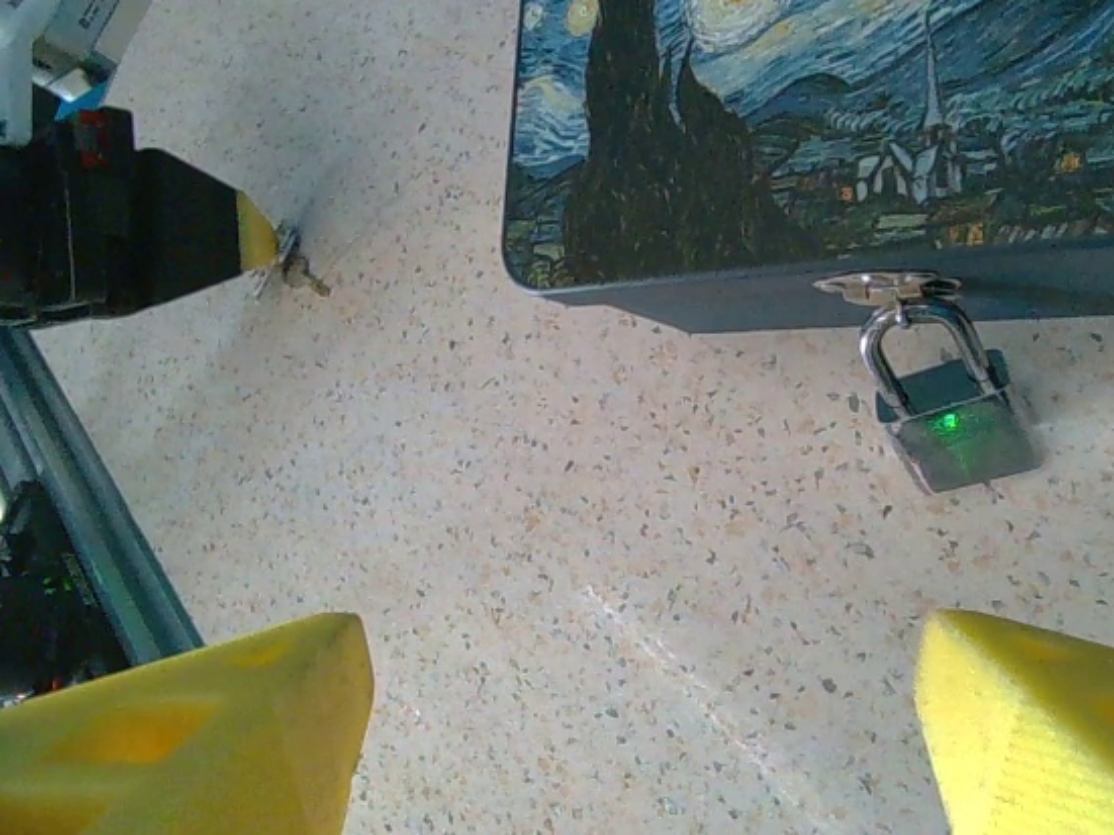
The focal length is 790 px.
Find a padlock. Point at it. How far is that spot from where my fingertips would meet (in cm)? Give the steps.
Where the fingertips would meet: at (641, 651), depth ≈ 9.3 cm
Padlock: at (957, 425), depth ≈ 17.5 cm
Ahead = object depth - fingertip depth = 17.5 - 9.3 = 8.2 cm
Right of the fingertips ≈ 7.1 cm
Down from the fingertips ≈ -2.0 cm
Total distance = sqrt(ahead^2 + right^2 + down^2) = sqrt(8.2^2 + 7.1^2 + (-2.0)^2) = 11.0 cm
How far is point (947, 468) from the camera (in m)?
0.184
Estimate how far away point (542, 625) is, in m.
0.260
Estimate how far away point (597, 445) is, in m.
0.258
